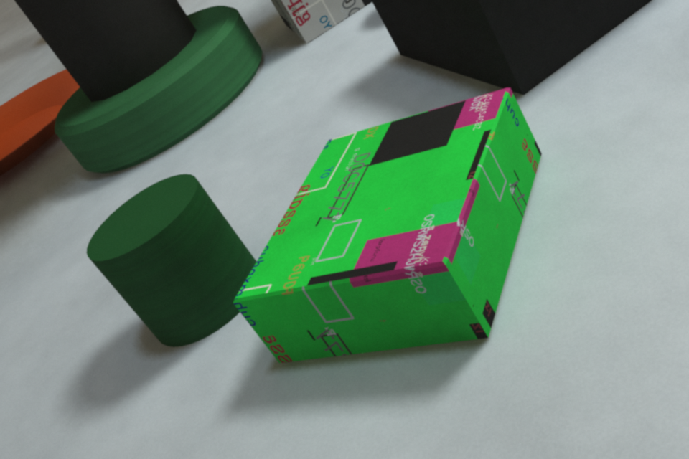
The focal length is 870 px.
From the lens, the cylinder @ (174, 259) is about 29.2 cm away.
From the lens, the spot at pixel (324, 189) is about 28.4 cm away.
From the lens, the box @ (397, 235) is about 23.9 cm away.
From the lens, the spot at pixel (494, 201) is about 25.0 cm away.
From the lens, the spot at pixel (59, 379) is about 33.9 cm away.
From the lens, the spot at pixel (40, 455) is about 30.1 cm away.
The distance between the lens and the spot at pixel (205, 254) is 29.8 cm.
